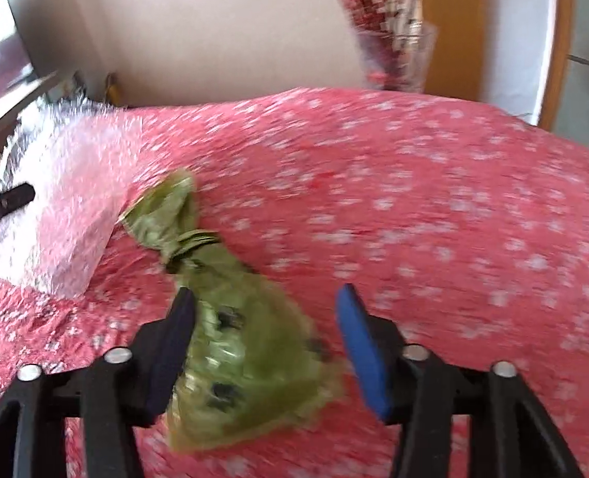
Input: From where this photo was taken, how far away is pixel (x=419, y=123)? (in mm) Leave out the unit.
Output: 241
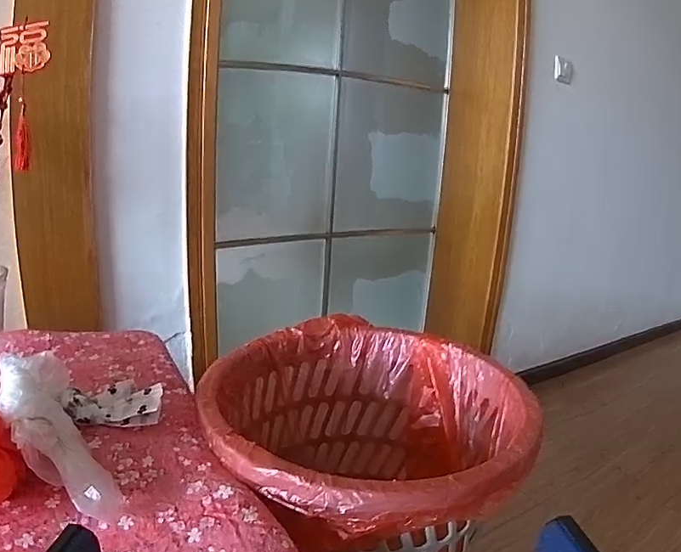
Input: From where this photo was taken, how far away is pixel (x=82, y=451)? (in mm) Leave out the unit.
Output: 297
